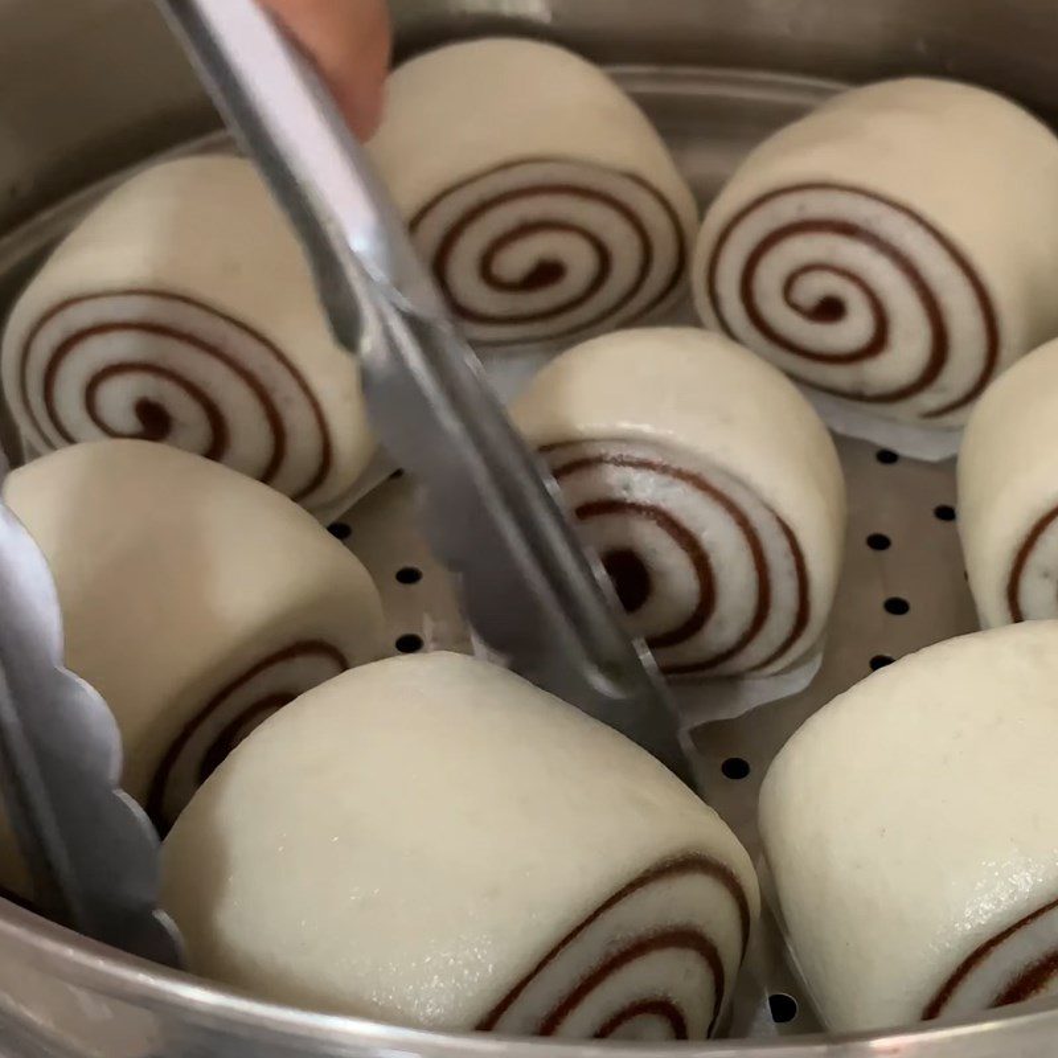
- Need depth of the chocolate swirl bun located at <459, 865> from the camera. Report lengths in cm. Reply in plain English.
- The chocolate swirl bun located at <459, 865> lies at roughly 25.8 cm from the camera.
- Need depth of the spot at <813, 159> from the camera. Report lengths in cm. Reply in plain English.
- The spot at <813, 159> lies at roughly 34.5 cm from the camera.
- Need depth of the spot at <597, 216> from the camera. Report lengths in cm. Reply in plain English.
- The spot at <597, 216> lies at roughly 36.4 cm from the camera.
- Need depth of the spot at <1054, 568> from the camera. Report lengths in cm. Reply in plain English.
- The spot at <1054, 568> lies at roughly 31.2 cm from the camera.
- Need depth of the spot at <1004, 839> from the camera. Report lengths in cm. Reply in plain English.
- The spot at <1004, 839> lies at roughly 26.4 cm from the camera.
